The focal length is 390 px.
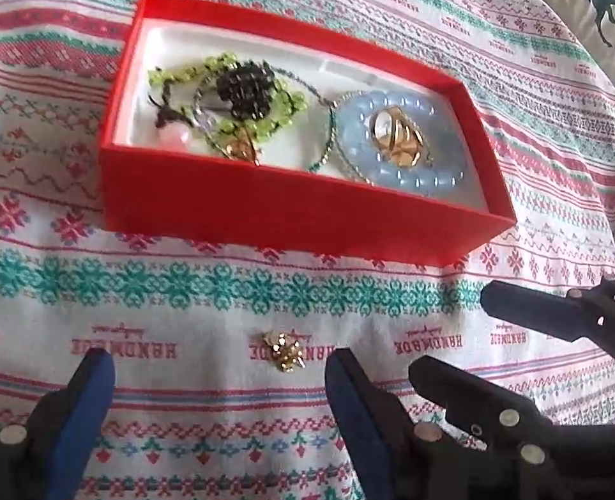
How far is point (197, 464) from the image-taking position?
4.86 inches

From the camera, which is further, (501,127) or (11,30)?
(501,127)

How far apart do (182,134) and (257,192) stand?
0.033 metres

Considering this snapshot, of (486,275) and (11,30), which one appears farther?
(486,275)

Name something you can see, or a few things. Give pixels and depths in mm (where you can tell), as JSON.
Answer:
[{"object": "light blue bead bracelet", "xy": [426, 174]}, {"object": "green bead string", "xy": [278, 101]}, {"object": "deer-print pillow", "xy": [610, 8]}, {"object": "red box", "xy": [285, 213], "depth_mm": 144}, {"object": "small gold ornament", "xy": [283, 350], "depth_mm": 155}, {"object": "gold ring", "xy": [396, 135]}]

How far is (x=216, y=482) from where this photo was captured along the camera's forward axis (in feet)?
0.404

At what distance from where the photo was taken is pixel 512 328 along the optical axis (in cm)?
21.9

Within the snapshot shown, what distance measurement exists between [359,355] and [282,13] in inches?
8.15

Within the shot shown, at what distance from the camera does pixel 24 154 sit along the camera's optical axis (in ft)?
0.419

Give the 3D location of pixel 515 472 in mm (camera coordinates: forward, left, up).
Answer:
(73, -53, -50)

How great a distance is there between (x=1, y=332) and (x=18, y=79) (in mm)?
124

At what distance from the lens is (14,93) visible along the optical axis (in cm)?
13.6

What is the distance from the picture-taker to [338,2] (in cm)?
26.4

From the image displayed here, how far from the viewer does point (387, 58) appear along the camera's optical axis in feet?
0.612

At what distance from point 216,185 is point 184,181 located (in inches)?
0.42

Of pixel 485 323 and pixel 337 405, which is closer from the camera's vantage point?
pixel 337 405

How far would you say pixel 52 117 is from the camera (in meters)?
0.142

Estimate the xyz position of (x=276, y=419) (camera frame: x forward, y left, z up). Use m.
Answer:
(0.141, 0.010, -0.065)
